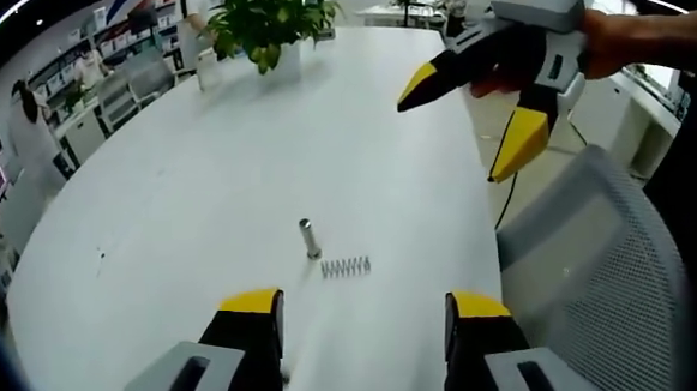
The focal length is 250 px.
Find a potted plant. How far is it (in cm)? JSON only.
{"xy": [257, 22], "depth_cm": 51.8}
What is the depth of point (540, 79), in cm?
12.4
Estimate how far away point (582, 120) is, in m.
1.87
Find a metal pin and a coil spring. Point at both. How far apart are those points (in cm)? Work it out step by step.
Metal pin: at (312, 250), depth ~ 26.5 cm
Coil spring: at (342, 268), depth ~ 26.4 cm
Offset in the image plane ~ 3.8 cm
Depth offset = 26.5 - 26.4 = 0.1 cm
Distance = sqrt(offset in the image plane**2 + depth offset**2) = sqrt(3.8**2 + 0.1**2) = 3.8 cm
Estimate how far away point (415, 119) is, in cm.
50.8
